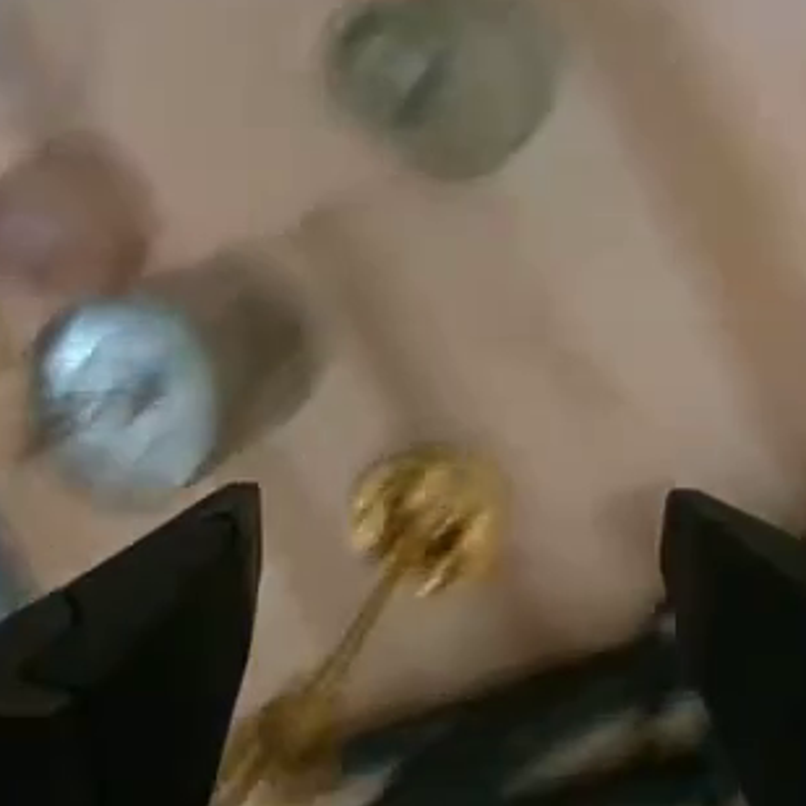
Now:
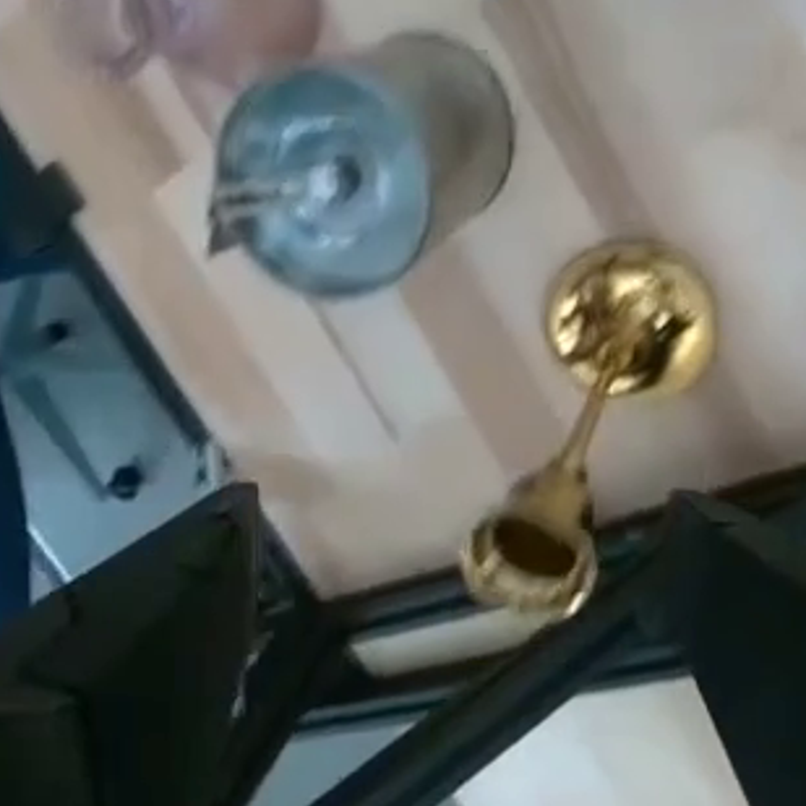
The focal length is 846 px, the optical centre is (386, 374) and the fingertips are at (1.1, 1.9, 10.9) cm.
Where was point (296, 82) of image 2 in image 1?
[98, 316]
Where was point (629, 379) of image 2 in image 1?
[422, 572]
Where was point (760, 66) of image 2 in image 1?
[529, 304]
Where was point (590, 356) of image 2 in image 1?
[388, 548]
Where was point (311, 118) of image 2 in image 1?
[113, 346]
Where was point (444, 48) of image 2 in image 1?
[257, 271]
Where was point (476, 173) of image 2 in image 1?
[285, 378]
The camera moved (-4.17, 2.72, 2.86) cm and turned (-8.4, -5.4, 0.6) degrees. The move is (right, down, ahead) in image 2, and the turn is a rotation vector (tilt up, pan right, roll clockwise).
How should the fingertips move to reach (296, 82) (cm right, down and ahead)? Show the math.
Same point in image 1: (98, 316)
Lens distortion: small
Corrected for the turn = (98, 316) rotated by (8.4, 5.4, -0.6) degrees = (178, 195)
Disparity in x = 178 - 296 = -118 px
Pixels from centre = 178 - 386 = -208 px
Depth = (focal length · move right - pixels from centre · move ahead) / disparity = (846 · (-4.17) - (-208) · 2.86) / (-118) = (-3527.82 - (-594.88)) / (-118) = -2932.94 / (-118) = 24.9 cm
Right of the camera = (x - centre x) · depth / focal length = (296 - 386) · 24.9 / 846 = -2.6 cm
Down from the camera = (y - centre y) · depth / focal length = (82 - 374) · 24.9 / 846 = -8.6 cm
Offset = (right, down, depth) - fingertips = (-2.6, -8.6, 24.9) - (1.1, 1.9, 10.9) = (-3.7, -10.5, 14.0) cm
Is that point where the fingertips would close? no
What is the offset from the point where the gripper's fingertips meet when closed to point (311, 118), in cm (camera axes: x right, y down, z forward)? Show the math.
Same point in image 1: (113, 346)
Lens distortion: small
Corrected for the turn = (113, 346) rotated by (8.4, 5.4, -0.6) degrees = (194, 225)
Disparity in x = 194 - 311 = -117 px
Pixels from centre = 194 - 386 = -192 px
Depth = (focal length · move right - pixels from centre · move ahead) / disparity = (846 · (-4.17) - (-192) · 2.86) / (-117) = (-3527.82 - (-549.12)) / (-117) = -2978.7 / (-117) = 25.5 cm
Right of the camera = (x - centre x) · depth / focal length = (311 - 386) · 25.5 / 846 = -2.3 cm
Down from the camera = (y - centre y) · depth / focal length = (118 - 374) · 25.5 / 846 = -7.7 cm
Offset = (right, down, depth) - fingertips = (-2.3, -7.7, 25.5) - (1.1, 1.9, 10.9) = (-3.4, -9.6, 14.6) cm
Is that point where the fingertips would close? no
